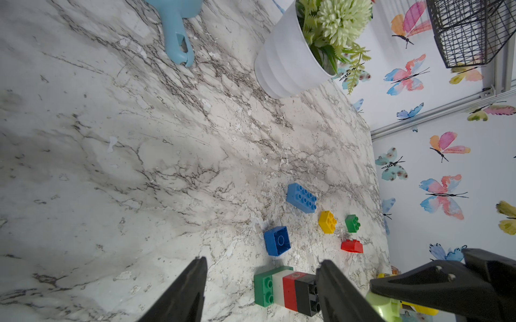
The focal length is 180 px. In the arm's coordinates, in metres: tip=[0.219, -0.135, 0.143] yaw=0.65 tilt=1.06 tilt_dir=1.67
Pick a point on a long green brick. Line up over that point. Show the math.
Long green brick: at (264, 299)
Going straight down, the gripper lands at: (170, 253)
Offset right in the image ~ 0.116 m
Offset up in the image ~ -0.053 m
Image right, in the arm's axes = (cos(yaw), sin(yaw)) = (cos(0.65), sin(0.65)) = (0.796, 0.605)
Image up, in the arm's axes = (-sin(yaw), cos(yaw)) = (-0.605, 0.796)
Move = offset right * image right + offset up * image up = 0.116 * (0.796, 0.605) + (-0.053) * (-0.605, 0.796) = (0.124, 0.028) m
New position = tip + move = (0.219, -0.135) + (0.124, 0.028) = (0.343, -0.107) m
Length of the move = sqrt(0.124**2 + 0.028**2) = 0.127 m
Lined up to begin with (within 0.02 m)? 0.127 >= 0.02, so no
